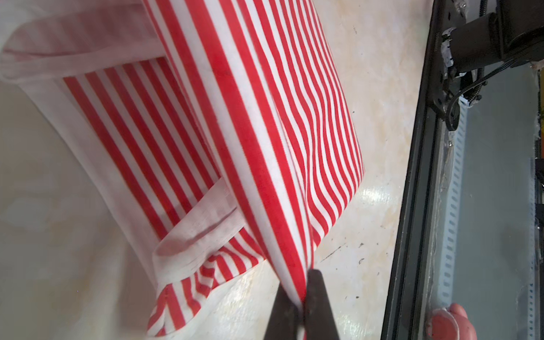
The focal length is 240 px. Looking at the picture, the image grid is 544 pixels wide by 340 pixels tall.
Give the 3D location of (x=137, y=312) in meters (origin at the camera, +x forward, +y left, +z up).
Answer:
(0.154, 0.075, -0.076)

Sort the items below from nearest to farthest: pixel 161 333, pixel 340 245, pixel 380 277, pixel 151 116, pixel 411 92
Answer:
pixel 161 333 → pixel 151 116 → pixel 340 245 → pixel 380 277 → pixel 411 92

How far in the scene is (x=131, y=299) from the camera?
153mm

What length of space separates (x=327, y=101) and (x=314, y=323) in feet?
0.572

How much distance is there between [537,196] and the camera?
55.1cm

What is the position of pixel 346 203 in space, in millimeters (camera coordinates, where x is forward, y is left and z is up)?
(228, -71, -29)

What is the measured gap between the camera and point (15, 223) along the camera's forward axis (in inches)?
5.20

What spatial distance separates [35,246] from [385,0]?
384 mm

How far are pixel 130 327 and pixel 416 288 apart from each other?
291 millimetres

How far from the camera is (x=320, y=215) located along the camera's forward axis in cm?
20.2

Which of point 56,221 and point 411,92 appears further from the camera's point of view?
point 411,92

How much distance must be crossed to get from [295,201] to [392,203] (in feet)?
0.769

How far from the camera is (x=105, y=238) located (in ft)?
0.485

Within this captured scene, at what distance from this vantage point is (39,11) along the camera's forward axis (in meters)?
0.129

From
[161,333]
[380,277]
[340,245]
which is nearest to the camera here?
[161,333]

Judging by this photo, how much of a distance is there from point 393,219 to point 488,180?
0.948 feet

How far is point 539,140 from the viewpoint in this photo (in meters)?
0.598

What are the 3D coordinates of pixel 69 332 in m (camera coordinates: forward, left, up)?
(0.140, 0.101, -0.076)

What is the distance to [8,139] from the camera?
5.16 inches

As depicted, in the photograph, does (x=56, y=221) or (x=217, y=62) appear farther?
(x=56, y=221)

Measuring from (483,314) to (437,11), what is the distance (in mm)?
453

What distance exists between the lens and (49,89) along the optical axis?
0.137 m
